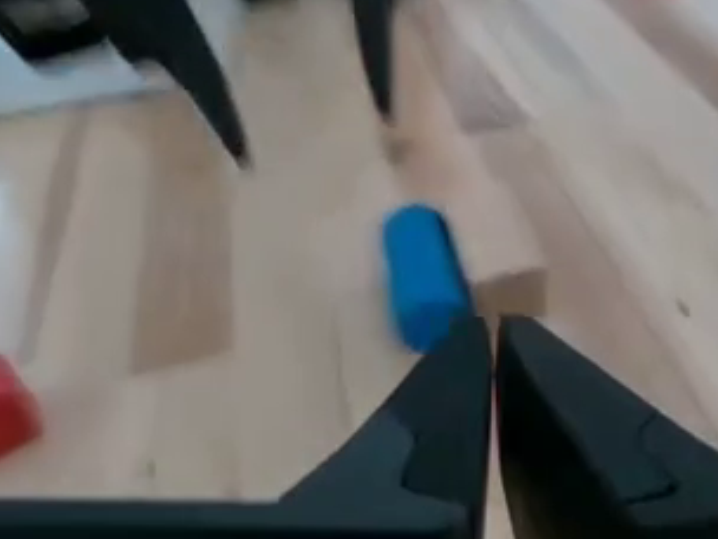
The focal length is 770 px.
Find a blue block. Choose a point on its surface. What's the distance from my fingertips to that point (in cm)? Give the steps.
Where the fingertips would meet: pixel (496, 349), depth ≈ 10.9 cm
Blue block: pixel (428, 287), depth ≈ 29.6 cm
Ahead = object depth − fingertip depth = 29.6 − 10.9 = 18.7 cm
Right of the fingertips ≈ -0.8 cm
Down from the fingertips ≈ 0.8 cm
Distance = √(ahead² + right² + down²) = √(18.7² + (-0.8)² + 0.8²) = 18.7 cm
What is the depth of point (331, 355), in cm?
31.4
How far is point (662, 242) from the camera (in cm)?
33.6
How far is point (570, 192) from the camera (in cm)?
37.2
